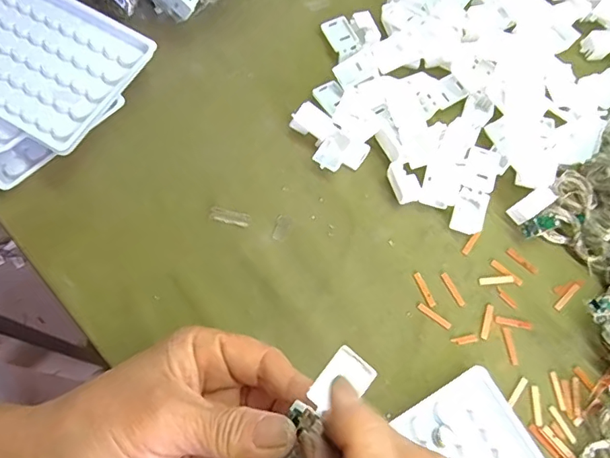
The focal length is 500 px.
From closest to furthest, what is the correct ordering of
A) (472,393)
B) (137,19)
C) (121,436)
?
(121,436) → (472,393) → (137,19)

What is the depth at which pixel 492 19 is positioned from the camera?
368 millimetres

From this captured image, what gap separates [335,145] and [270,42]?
105mm

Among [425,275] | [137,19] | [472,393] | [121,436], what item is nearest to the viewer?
[121,436]

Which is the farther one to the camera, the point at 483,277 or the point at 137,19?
the point at 137,19

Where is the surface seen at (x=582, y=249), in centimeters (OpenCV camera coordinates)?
(17.5, 1.3, 31.3)

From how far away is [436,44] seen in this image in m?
0.349

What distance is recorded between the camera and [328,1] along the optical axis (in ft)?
1.234

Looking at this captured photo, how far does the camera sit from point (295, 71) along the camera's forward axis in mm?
357

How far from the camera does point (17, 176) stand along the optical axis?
307 mm

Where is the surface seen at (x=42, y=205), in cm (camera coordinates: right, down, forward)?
(-16.1, -1.5, 30.5)

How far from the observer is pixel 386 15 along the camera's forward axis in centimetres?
36.2

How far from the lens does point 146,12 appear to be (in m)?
0.361

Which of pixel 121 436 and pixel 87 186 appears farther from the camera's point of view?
pixel 87 186

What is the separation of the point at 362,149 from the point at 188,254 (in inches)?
5.14

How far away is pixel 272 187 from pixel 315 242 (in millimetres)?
47

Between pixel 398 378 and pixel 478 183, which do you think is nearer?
pixel 398 378

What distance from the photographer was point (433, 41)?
0.349 metres

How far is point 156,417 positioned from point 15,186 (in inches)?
7.45

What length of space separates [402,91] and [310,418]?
226 mm

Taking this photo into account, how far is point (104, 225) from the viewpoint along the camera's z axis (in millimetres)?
305

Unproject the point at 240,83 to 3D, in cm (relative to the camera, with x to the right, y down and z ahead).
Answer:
(-4.5, -10.3, 35.0)

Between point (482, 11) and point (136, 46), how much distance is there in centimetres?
25.0
